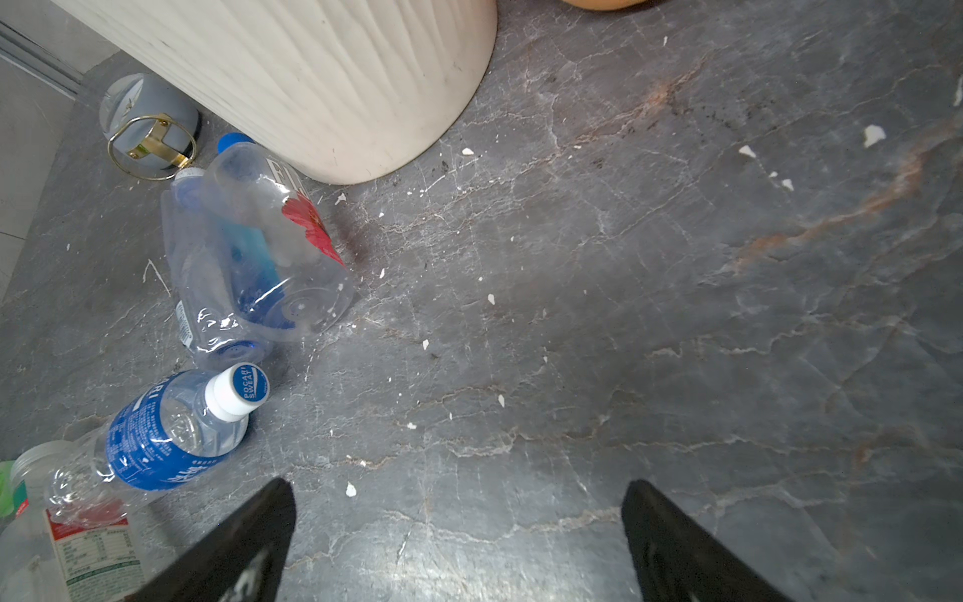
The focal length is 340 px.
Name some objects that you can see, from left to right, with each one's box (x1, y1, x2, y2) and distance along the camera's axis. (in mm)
clear plastic bottle: [45, 363, 269, 528]; 207 mm
white ribbed pot: [55, 0, 497, 184]; 192 mm
grey cylindrical container: [99, 73, 200, 170]; 353 mm
clear plastic bottle: [161, 168, 273, 371]; 247 mm
clear plastic bottle: [200, 134, 355, 341]; 194 mm

